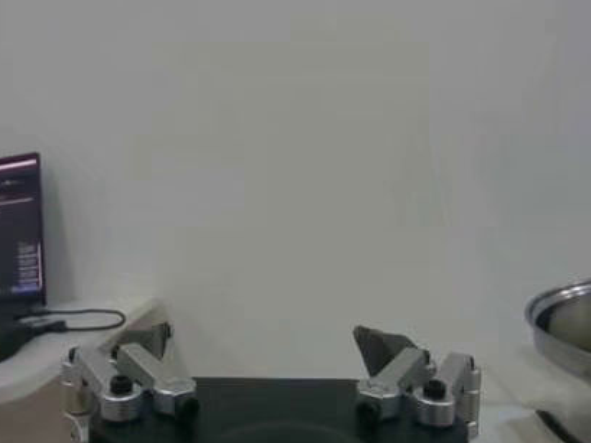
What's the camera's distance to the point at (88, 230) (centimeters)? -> 78.9 centimeters
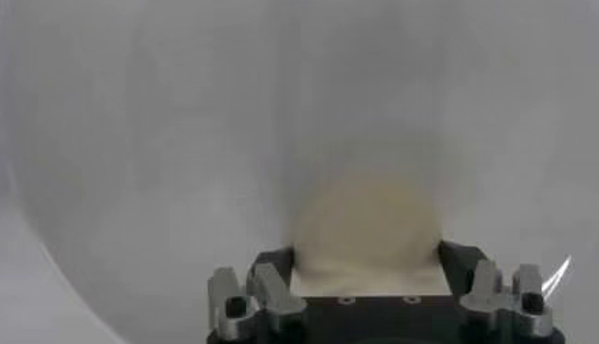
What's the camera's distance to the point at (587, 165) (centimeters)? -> 26.1 centimeters
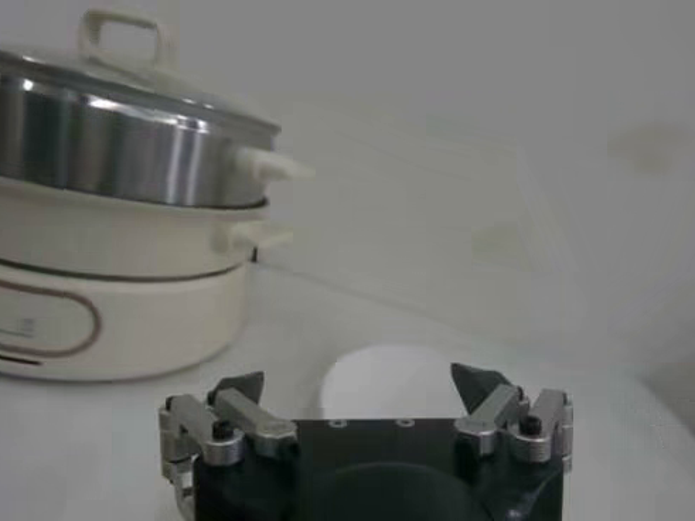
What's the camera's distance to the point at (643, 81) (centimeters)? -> 63.0 centimeters
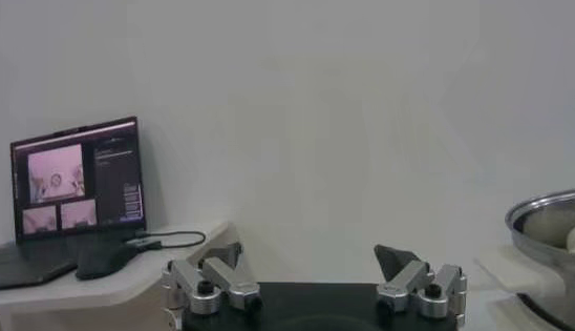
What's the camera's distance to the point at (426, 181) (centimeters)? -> 67.3 centimeters
